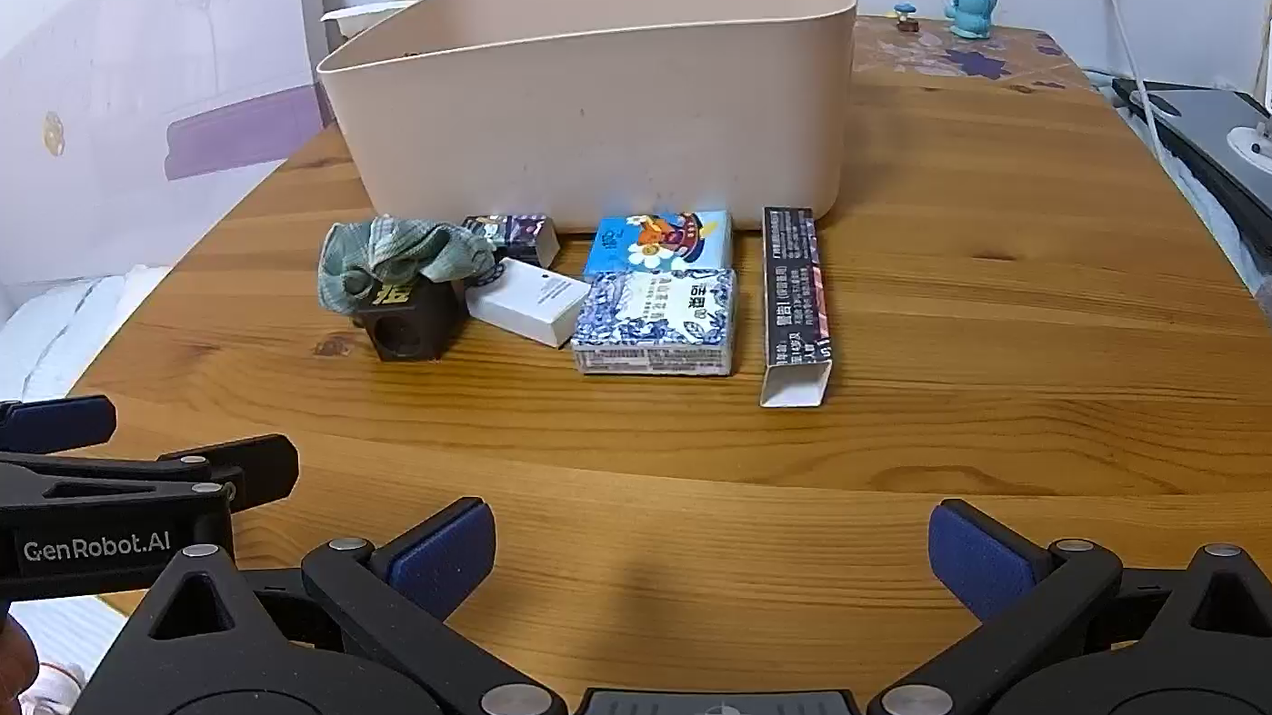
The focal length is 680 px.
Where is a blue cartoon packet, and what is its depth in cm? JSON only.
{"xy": [661, 243], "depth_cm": 31.5}
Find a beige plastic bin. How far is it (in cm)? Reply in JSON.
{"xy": [597, 110], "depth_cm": 29.6}
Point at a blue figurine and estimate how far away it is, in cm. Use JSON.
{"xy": [971, 6], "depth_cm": 58.9}
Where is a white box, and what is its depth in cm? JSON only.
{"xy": [531, 302], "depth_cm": 30.1}
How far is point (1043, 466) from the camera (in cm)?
23.0
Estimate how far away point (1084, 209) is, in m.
0.362
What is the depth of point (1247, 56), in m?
0.602
